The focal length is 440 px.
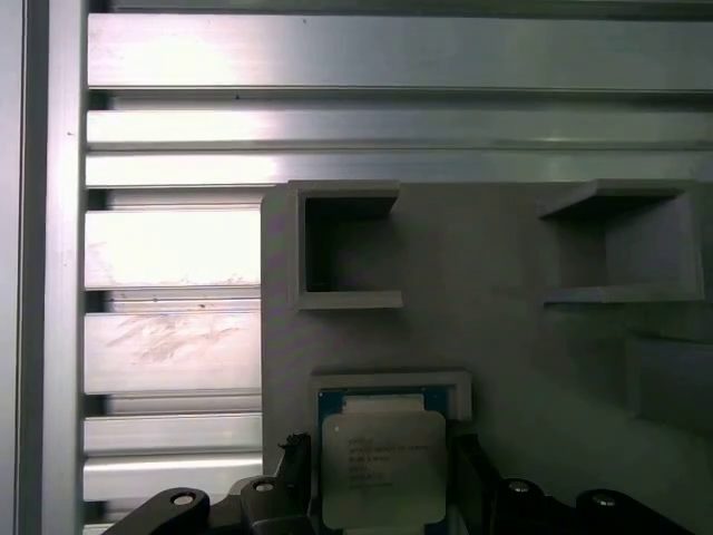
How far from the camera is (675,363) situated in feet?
0.496

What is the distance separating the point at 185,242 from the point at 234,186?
2.9 cm

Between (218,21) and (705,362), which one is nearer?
(705,362)

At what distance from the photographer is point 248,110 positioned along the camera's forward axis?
17.8 cm

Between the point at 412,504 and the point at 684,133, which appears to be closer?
the point at 412,504

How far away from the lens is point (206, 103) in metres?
0.178

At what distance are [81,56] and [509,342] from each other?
20.4cm

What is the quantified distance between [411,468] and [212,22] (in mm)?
185

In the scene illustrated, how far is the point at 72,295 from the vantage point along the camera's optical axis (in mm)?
170

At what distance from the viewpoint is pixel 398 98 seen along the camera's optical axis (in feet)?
0.593

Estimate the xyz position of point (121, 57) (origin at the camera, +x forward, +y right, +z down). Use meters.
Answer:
(0.175, -0.093, -0.086)

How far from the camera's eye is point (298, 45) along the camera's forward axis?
0.179 metres

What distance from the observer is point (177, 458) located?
0.169 m

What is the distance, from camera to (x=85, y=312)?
0.559 feet

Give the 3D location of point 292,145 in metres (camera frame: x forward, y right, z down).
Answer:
(0.178, -0.025, -0.051)

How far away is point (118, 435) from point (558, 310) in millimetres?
177

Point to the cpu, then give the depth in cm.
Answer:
(382, 469), 14.4 cm

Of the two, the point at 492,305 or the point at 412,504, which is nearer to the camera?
the point at 412,504
